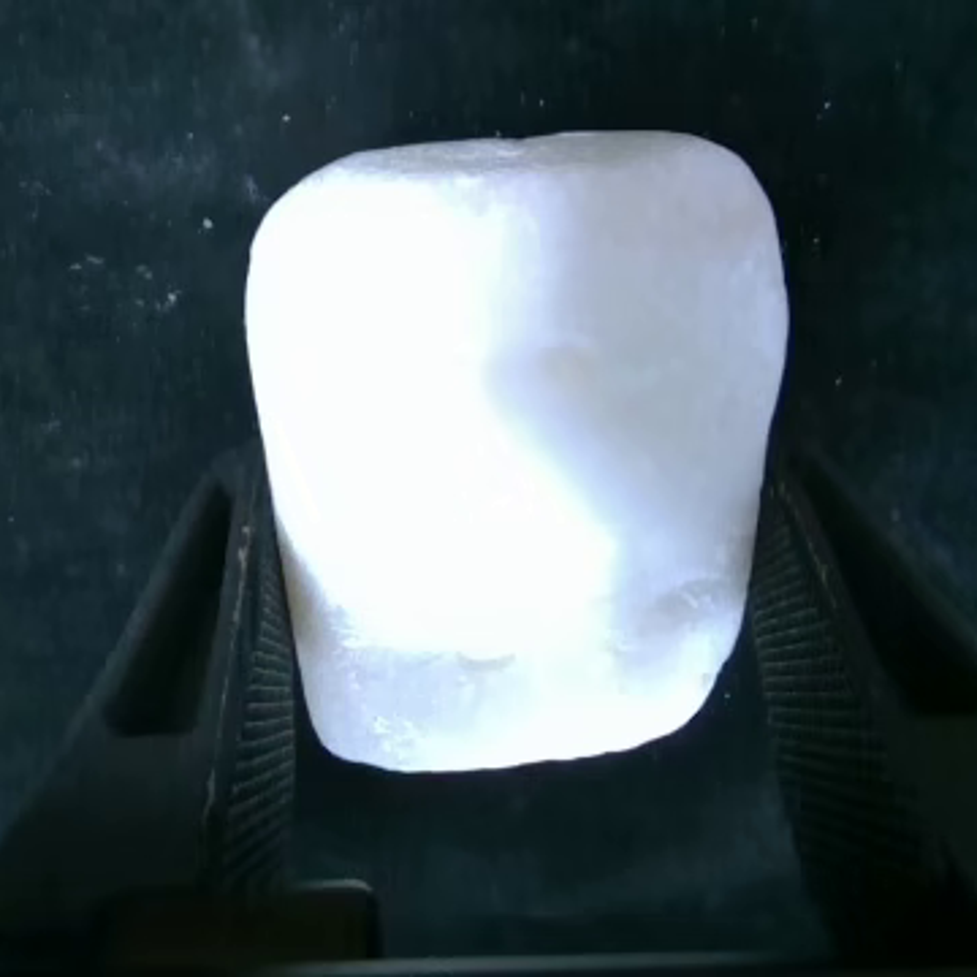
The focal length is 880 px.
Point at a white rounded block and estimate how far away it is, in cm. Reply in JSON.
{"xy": [516, 294], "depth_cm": 9.2}
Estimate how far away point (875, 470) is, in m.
0.128
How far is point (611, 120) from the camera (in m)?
0.099
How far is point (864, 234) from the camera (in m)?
0.109
